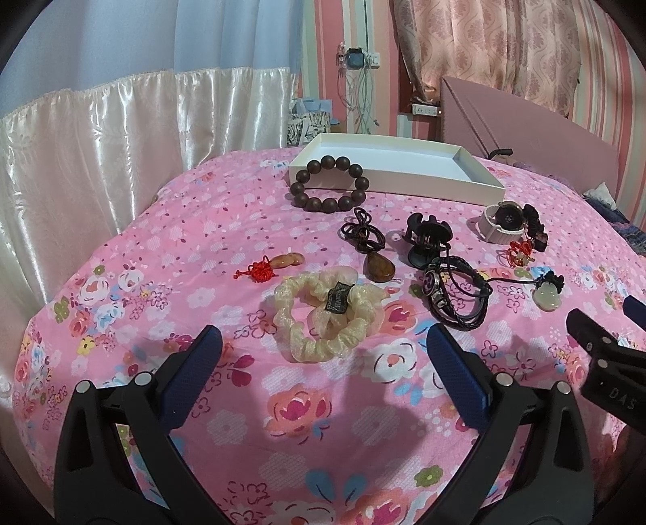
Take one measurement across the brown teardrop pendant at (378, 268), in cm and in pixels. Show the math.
Actual size ≈ 3.0 cm
Edges: (364, 260), (392, 277)
Size in the image = √((392 - 364)² + (277 - 260)²) = 33 px
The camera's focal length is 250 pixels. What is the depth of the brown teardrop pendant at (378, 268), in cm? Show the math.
Depth = focal length · actual size / size in the image = 250 · 3.0 / 33 = 22.7 cm
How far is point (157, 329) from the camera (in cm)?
16.7
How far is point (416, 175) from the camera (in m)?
0.313
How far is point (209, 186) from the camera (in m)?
0.364
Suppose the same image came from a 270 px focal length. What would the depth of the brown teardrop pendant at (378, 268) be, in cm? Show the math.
Depth = focal length · actual size / size in the image = 270 · 3.0 / 33 = 24.5 cm
